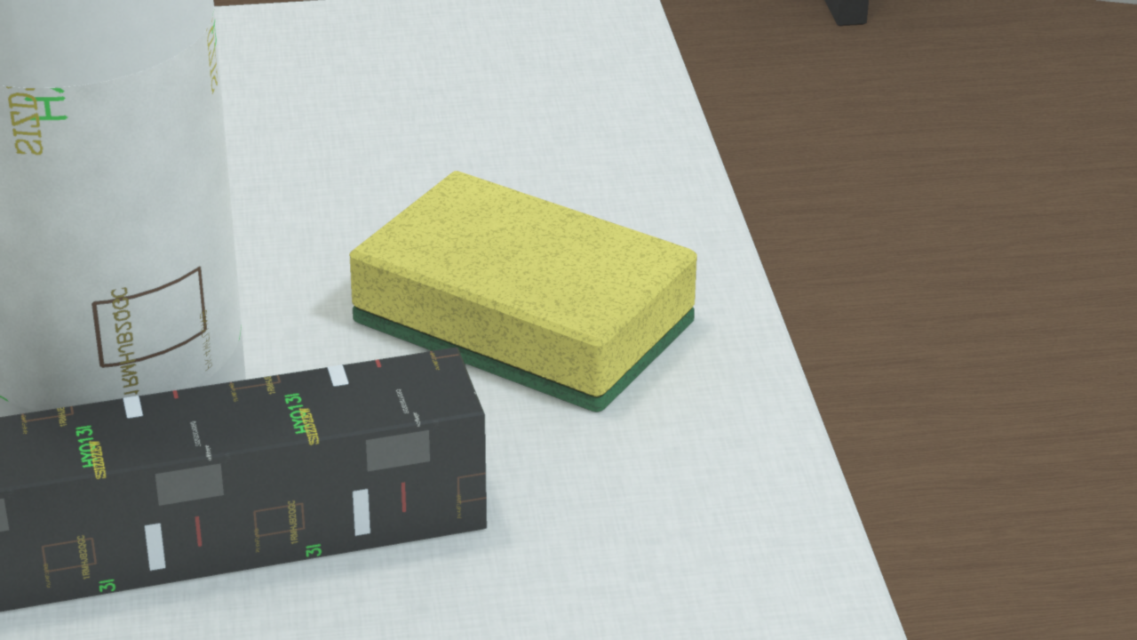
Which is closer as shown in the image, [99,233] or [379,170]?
[99,233]

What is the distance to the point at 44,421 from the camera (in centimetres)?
71.6

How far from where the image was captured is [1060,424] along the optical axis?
87.93 inches

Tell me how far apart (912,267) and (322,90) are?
1543 mm

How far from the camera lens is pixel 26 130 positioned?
0.67 m

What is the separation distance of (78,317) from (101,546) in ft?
0.23

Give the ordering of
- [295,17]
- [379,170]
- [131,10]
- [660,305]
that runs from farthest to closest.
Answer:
[295,17] → [379,170] → [660,305] → [131,10]

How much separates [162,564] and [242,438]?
1.88 inches

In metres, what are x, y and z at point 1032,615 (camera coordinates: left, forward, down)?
(-0.394, 2.013, 0.251)

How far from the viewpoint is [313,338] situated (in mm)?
834

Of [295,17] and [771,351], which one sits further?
[295,17]

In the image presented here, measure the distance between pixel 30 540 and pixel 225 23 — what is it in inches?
14.89

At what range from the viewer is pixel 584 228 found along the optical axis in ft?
2.75

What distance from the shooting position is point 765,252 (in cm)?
247.2

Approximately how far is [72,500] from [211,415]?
0.163 ft

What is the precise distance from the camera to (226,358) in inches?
29.66

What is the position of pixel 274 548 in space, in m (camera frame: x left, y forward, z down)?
(0.090, 0.729, 0.070)

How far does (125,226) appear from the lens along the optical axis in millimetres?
696

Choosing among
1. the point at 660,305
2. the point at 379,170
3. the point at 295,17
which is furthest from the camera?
the point at 295,17

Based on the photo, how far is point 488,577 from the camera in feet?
2.40

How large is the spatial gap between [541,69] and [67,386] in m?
0.33

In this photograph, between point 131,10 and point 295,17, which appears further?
point 295,17

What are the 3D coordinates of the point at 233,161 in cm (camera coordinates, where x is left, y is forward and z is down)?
(13.2, 93.2, -6.2)
